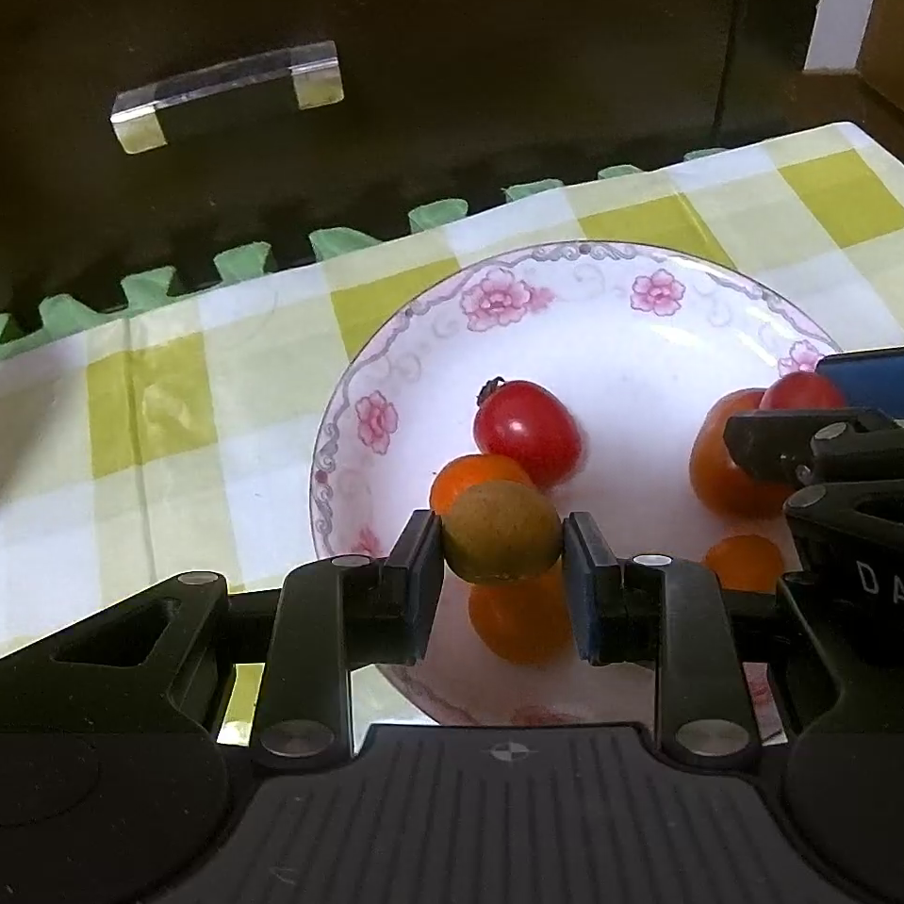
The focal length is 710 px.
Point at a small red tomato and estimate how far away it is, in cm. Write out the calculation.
Location: (518, 421)
Endpoints: (478, 398), (579, 461)
Apparent size = sqrt((579 - 478)**2 + (461 - 398)**2) = 119 px
Real size ~ 3.8 cm
Distance from the camera = focal length * real size / apparent size = 710 * 3.8 / 119 = 22.7 cm
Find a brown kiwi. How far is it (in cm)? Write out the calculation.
Location: (502, 532)
Endpoints: (500, 479), (504, 581)
Apparent size = sqrt((504 - 500)**2 + (581 - 479)**2) = 102 px
Real size ~ 2.2 cm
Distance from the camera = focal length * real size / apparent size = 710 * 2.2 / 102 = 15.3 cm
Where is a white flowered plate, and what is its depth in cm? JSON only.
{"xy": [639, 336], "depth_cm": 26.1}
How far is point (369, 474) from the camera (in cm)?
21.9
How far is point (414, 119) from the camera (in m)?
0.287
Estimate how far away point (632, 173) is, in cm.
33.3
